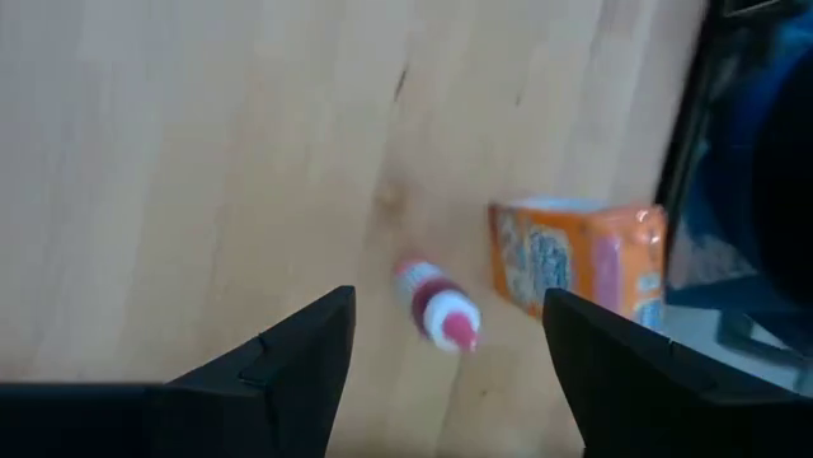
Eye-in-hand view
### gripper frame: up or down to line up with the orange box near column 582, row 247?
Down

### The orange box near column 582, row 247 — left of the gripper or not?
No

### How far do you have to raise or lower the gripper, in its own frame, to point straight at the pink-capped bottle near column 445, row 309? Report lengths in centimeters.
Down: 5.6 cm

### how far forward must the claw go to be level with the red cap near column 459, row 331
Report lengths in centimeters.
8.0 cm

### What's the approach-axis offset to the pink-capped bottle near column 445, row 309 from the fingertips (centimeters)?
9.2 cm

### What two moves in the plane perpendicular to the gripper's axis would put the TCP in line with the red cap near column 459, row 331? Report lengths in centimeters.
Right: 1.4 cm, then down: 6.1 cm

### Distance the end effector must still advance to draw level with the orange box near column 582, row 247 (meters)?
0.099 m

